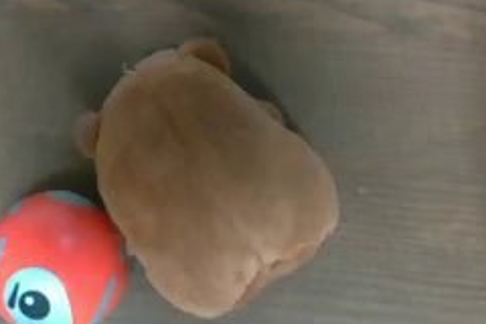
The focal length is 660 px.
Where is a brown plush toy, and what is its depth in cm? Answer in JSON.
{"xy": [217, 191], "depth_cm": 22.8}
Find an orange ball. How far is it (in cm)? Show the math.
Position in the image: (55, 272)
Opposite edges: (6, 217), (105, 315)
Size in the image = √((105 − 6)² + (315 − 217)²) = 139 px
True size ≈ 5.5 cm
Distance = focal length × true size / size in the image = 660 × 5.5 / 139 = 26.1 cm
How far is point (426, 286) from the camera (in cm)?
31.0
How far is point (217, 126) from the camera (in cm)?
23.4
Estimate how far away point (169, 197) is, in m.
0.23
